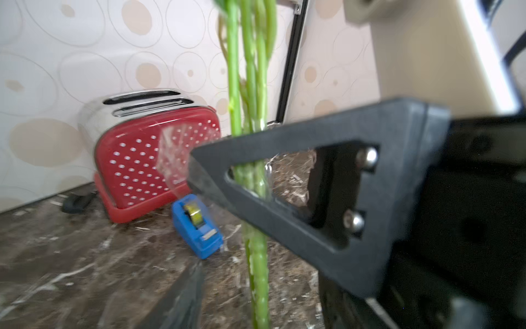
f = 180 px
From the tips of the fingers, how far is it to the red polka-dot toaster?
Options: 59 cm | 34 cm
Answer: 34 cm
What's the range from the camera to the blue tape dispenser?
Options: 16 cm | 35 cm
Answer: 35 cm
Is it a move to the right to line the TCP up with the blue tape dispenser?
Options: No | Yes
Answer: No
